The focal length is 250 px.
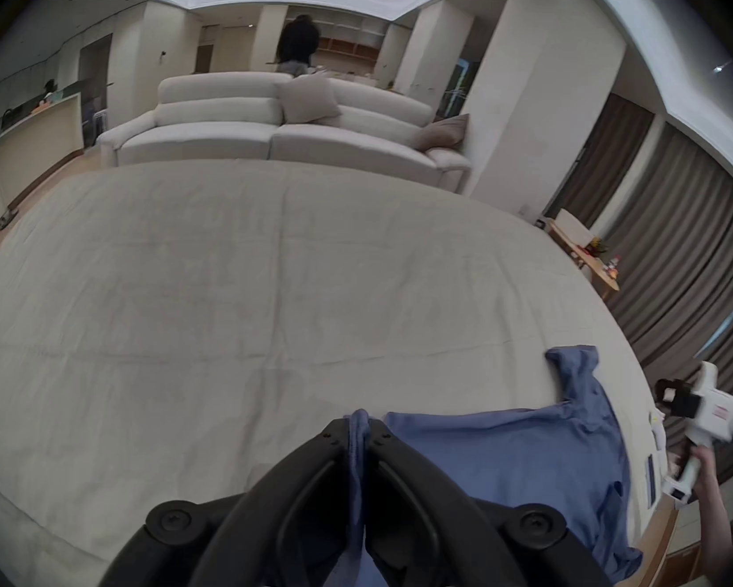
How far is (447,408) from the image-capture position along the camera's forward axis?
24.9 centimetres

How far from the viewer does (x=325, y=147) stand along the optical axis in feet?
4.54

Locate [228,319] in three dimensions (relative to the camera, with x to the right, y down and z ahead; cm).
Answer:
(-15.4, 2.7, 25.1)

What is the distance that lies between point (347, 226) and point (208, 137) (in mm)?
1482

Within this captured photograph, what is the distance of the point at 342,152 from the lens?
1.42 meters

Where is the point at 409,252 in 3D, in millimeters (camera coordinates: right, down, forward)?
(77, -74, 439)

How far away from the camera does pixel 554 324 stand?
43.1 centimetres

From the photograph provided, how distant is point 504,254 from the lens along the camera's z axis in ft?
1.87

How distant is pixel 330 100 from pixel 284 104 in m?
0.34

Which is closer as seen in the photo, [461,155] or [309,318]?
[309,318]

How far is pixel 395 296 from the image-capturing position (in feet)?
1.14

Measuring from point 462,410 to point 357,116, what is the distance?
83.14 inches

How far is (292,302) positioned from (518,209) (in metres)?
2.07

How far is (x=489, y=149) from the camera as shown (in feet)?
4.53

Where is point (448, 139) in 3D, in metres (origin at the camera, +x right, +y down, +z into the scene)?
(0.597, -1.126, 1.555)

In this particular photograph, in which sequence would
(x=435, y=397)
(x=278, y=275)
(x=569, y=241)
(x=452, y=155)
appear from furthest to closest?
(x=452, y=155)
(x=569, y=241)
(x=278, y=275)
(x=435, y=397)

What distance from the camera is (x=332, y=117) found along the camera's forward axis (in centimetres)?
164.2

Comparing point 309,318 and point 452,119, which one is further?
point 452,119

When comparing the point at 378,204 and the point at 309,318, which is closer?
the point at 309,318

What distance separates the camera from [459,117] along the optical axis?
156.0 cm

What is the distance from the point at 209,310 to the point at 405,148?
6.175 feet

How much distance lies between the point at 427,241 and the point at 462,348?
248 millimetres

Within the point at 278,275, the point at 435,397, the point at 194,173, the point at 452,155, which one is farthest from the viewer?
the point at 452,155
